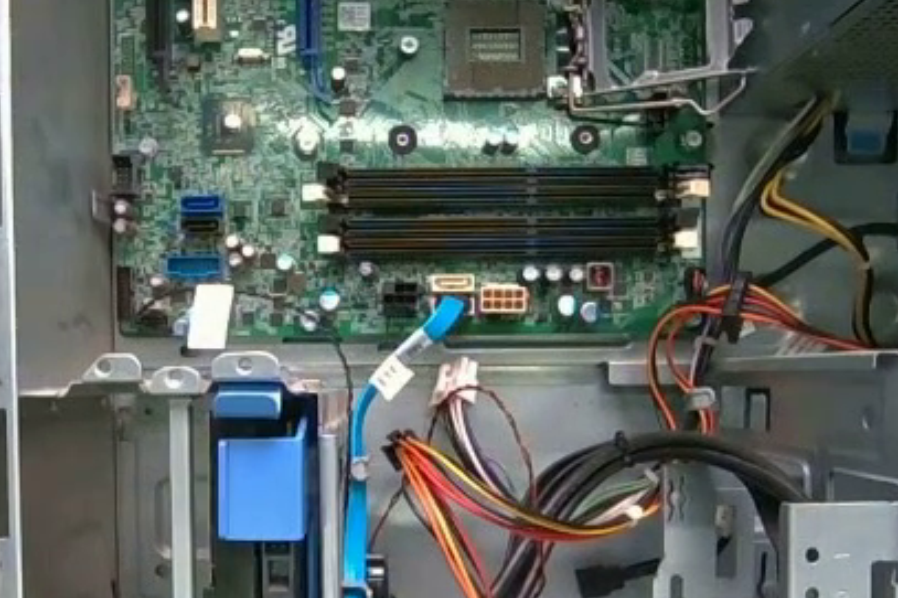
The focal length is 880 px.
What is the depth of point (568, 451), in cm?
37.8
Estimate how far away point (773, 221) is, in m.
0.372
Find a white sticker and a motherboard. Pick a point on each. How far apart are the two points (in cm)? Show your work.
White sticker: pixel (210, 310), depth: about 30.8 cm
Motherboard: pixel (411, 82), depth: about 36.4 cm
Offset across the image: about 12.5 cm
Depth offset = 36.4 - 30.8 = 5.6 cm
Total distance = sqrt(offset across the image^2 + depth offset^2) = sqrt(12.5^2 + 5.6^2) = 13.7 cm
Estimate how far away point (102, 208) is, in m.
0.354
